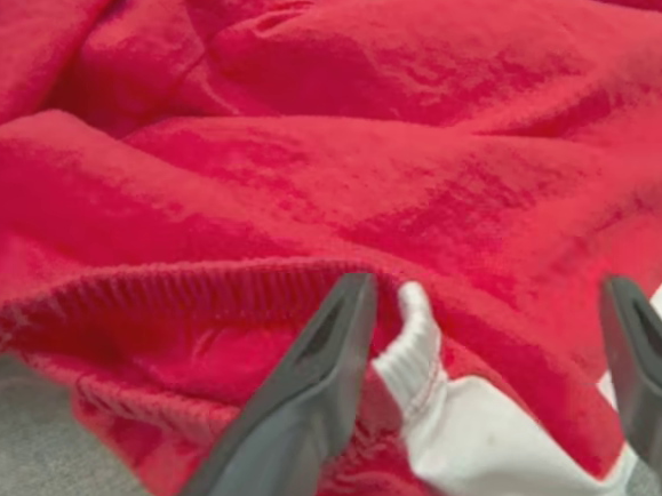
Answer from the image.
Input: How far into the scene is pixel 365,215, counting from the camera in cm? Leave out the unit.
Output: 14.7
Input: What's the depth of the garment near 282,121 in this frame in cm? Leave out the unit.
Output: 16.4
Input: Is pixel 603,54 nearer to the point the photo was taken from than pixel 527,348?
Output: no
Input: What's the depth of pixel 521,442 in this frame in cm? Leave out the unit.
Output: 11.6
